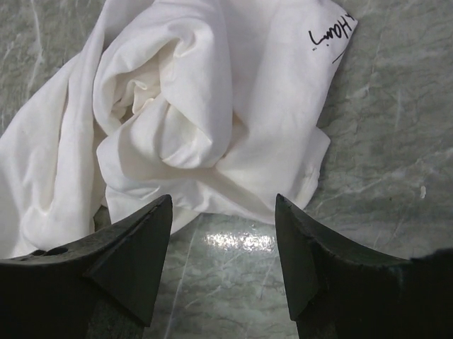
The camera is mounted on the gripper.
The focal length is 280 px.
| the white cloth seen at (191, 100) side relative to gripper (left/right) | left |
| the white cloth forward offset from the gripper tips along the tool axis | 53 mm |
